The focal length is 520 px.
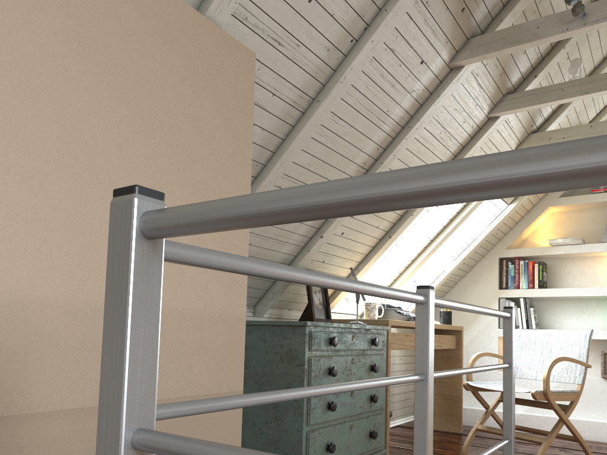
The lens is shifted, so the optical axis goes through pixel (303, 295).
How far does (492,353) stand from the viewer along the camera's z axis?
3.33 meters

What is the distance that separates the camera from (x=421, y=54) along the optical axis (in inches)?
82.0

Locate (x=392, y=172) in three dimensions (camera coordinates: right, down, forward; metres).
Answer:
(0.05, -0.07, 0.29)

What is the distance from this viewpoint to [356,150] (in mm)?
2300

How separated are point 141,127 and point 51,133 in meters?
0.23

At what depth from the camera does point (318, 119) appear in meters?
1.96

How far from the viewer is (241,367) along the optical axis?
148cm

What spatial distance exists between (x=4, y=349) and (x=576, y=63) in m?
2.72

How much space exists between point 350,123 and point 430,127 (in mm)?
553

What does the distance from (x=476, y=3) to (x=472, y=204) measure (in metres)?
1.50

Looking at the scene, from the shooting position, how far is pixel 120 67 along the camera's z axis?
3.81 ft

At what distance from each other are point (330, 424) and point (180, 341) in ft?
4.01

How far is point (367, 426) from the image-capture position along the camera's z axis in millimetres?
2605

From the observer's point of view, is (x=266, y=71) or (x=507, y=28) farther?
(x=507, y=28)

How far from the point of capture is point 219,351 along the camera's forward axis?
4.62 ft

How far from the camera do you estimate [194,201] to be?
134cm

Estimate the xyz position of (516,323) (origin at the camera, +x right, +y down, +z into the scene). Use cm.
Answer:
(172, 23, 421)

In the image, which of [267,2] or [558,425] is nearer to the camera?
[267,2]

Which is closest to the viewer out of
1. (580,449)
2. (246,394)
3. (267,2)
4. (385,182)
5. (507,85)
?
(385,182)

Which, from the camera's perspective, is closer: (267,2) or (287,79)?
(267,2)

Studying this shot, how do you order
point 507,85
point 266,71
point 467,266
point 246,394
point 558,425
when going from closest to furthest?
point 246,394
point 266,71
point 507,85
point 558,425
point 467,266

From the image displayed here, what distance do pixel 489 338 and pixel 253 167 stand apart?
118 inches

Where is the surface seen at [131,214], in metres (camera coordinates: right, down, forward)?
(-0.14, -0.06, 0.41)
